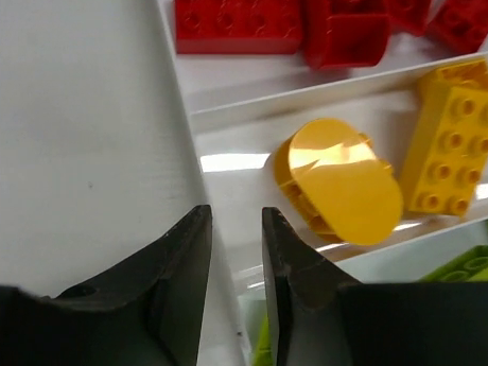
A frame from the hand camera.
Question: If you ran np.fliplr on the photo, which side would the yellow brick near 462,119 appear on, left or right? Return JSON.
Answer: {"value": "left"}

Question: Would cropping away the left half of the photo leave the yellow brick near 462,119 in it? Return JSON.
Answer: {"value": "yes"}

